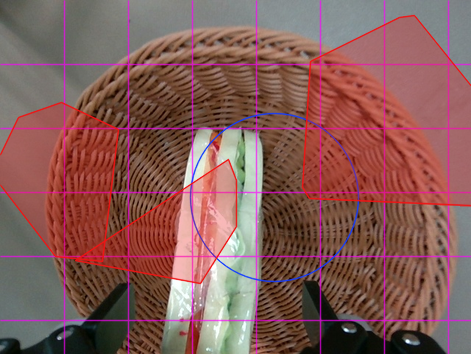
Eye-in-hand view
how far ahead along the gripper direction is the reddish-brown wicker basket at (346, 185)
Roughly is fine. Around 6cm
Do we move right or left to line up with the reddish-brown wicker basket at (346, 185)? Right
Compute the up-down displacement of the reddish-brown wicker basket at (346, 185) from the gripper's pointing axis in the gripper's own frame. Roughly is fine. 4cm up
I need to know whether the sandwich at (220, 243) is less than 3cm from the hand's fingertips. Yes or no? Yes
